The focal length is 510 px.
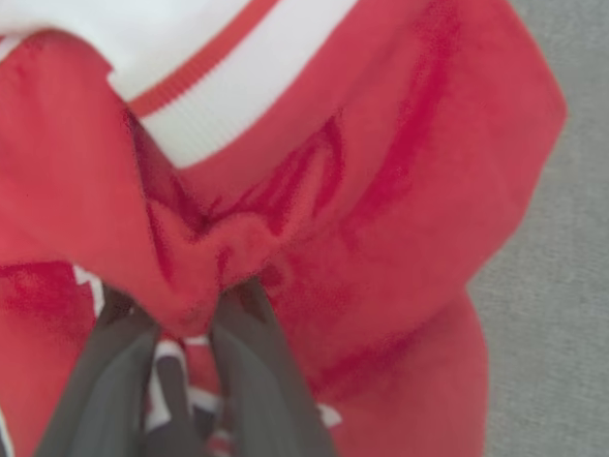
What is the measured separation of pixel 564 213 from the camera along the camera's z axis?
0.21m

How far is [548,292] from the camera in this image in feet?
0.67

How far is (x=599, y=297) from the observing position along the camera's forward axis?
20.5 centimetres

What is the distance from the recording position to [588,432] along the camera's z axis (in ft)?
0.65

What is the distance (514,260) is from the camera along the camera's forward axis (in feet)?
0.67
